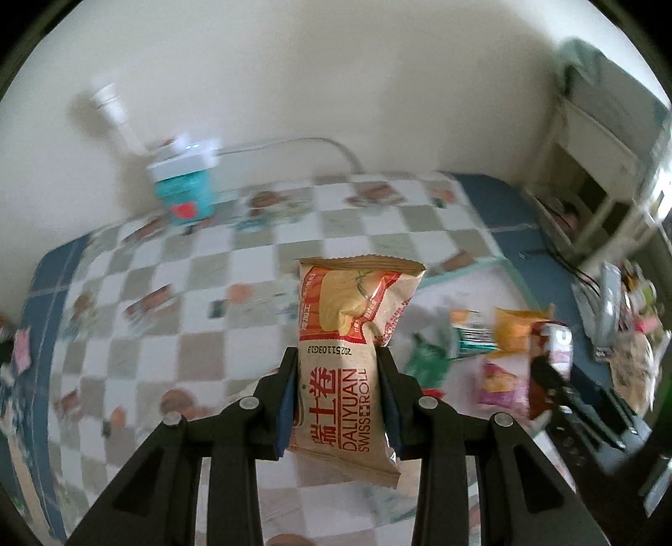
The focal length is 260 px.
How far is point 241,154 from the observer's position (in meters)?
0.377

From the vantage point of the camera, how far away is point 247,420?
0.070 m

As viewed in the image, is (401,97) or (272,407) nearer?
(272,407)

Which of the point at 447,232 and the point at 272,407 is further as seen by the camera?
the point at 447,232

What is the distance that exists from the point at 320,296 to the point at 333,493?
0.218 metres

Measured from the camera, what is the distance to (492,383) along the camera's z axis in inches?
8.80

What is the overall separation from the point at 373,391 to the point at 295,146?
0.416 m

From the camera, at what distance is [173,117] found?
0.277 m

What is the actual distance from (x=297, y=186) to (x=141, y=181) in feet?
1.010

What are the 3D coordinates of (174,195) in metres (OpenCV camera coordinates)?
(-0.247, -0.145, 0.324)

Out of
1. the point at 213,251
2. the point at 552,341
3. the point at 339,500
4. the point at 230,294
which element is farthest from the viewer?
the point at 213,251

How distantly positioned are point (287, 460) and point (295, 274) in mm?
224

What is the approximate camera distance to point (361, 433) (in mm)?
89

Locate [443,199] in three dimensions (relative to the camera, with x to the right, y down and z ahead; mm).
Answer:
(200, -165, 426)

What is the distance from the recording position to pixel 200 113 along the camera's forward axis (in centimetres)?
29.0

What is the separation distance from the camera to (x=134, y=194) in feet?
1.202

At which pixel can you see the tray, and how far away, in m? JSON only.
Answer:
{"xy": [464, 273], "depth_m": 0.315}

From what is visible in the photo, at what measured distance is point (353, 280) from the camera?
0.109 m
